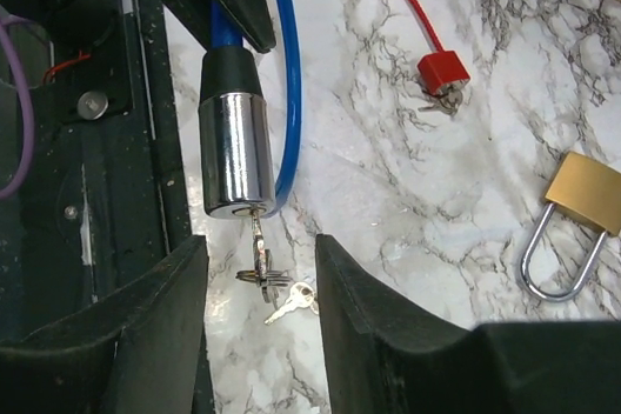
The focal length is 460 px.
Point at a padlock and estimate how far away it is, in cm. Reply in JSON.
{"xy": [594, 194], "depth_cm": 34.3}
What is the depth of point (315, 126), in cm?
40.1
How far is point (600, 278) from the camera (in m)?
0.339
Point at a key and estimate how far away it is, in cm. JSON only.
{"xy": [301, 296], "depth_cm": 35.9}
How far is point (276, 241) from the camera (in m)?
0.374
